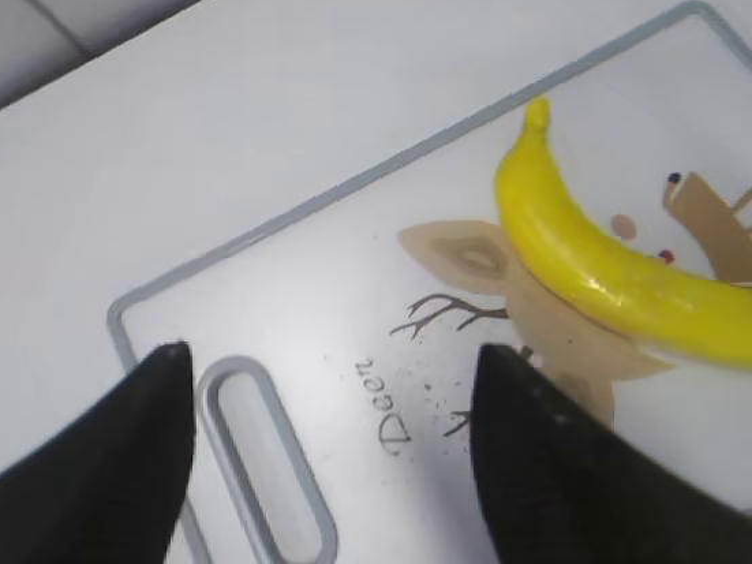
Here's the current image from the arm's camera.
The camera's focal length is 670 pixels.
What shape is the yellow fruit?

Long and curved

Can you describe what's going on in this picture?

A yellow banana lies across a white board with a grey border and a cartoon deer drawn on it. The board rests on a pale surface, and two dark, blurry gripper fingers reach in from the bottom of the view.

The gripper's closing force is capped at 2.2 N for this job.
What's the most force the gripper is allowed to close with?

The closing force is capped at 2.2 N.

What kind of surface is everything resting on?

A plain white surface

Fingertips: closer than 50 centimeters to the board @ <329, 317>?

Yep.

